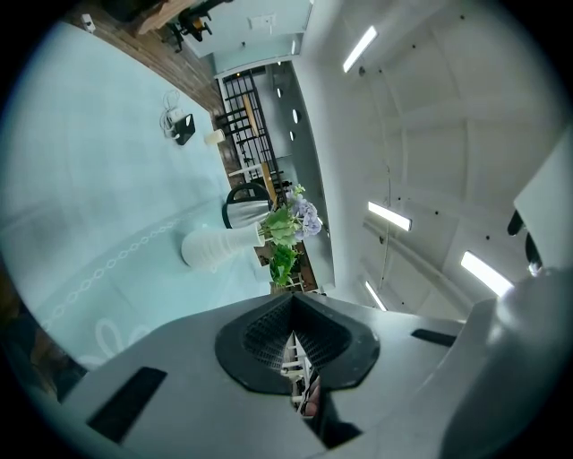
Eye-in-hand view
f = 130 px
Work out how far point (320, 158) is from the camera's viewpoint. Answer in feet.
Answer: ~11.4 ft
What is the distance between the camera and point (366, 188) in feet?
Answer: ~12.2 ft
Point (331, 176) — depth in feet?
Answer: ~12.0 ft
